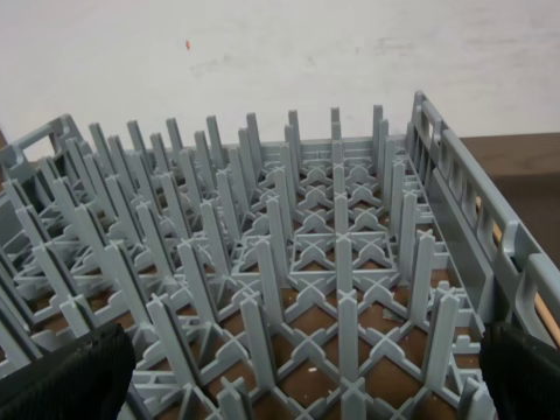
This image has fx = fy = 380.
Which of these two is further from the camera: the spot at pixel [163, 308], the spot at pixel [123, 221]? Answer: the spot at pixel [123, 221]
Please report the distance between the lens and the spot at pixel [79, 186]. Answer: about 50.1 cm
distance camera the spot at pixel [347, 257] Answer: about 24.9 cm
